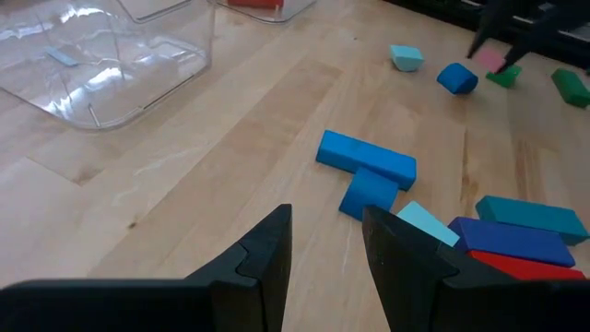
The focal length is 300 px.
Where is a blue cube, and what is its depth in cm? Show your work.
Position in the image: (457, 78)
Endpoints: (444, 69), (472, 90)
Apparent size = √((472 − 444)² + (90 − 69)²) = 35 px
Actual size ≈ 4.0 cm
Distance from the camera = focal length × actual size / apparent size = 300 × 4.0 / 35 = 34.3 cm
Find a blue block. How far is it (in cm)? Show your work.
Position in the image: (347, 153)
Endpoints: (320, 145), (416, 176)
Apparent size = √((416 − 320)² + (176 − 145)²) = 101 px
Actual size ≈ 7.4 cm
Distance from the camera = focal length × actual size / apparent size = 300 × 7.4 / 101 = 22.0 cm
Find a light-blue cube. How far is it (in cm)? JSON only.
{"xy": [407, 54], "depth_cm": 35.0}
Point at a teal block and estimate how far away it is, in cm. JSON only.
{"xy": [415, 215], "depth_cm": 19.1}
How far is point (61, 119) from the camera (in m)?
0.217
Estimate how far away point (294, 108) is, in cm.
27.2
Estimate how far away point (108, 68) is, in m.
0.263
